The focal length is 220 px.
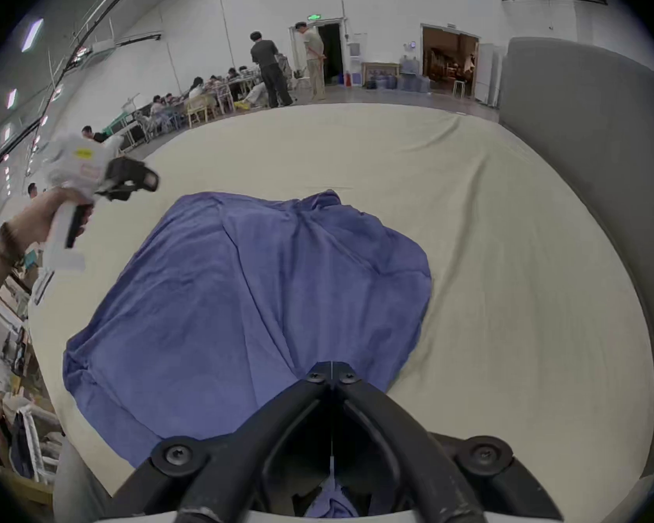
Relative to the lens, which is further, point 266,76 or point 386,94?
point 386,94

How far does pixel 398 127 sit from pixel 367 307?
24.83 inches

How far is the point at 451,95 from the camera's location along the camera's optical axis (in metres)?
4.343

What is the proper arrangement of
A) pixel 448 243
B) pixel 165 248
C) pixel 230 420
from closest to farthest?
pixel 230 420, pixel 448 243, pixel 165 248

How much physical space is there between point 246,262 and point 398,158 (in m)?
0.388

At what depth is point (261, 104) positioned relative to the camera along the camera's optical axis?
12.169 feet

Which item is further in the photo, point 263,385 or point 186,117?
point 186,117

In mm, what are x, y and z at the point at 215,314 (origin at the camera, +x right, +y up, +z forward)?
(-129, -61, 231)

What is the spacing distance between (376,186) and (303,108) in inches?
34.17

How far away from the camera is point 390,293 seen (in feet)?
0.738

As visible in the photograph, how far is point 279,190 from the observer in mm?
395

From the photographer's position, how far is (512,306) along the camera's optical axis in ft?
0.653

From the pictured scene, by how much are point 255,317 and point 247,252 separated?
3.60 inches

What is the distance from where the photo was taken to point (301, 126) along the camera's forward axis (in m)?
0.685

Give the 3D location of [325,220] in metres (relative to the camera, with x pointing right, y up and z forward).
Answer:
(-0.002, 0.053, 0.283)

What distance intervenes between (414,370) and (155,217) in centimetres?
57.8

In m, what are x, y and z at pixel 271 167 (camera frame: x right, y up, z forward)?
(-0.128, 0.215, 0.469)

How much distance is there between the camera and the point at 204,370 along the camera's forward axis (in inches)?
7.37

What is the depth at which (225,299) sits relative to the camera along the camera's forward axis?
0.796 feet

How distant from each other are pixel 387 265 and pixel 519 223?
27.4cm

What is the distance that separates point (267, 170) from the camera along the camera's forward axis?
463 millimetres

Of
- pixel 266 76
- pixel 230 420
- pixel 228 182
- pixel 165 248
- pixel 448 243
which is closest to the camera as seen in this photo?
pixel 230 420

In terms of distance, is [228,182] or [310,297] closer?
[310,297]
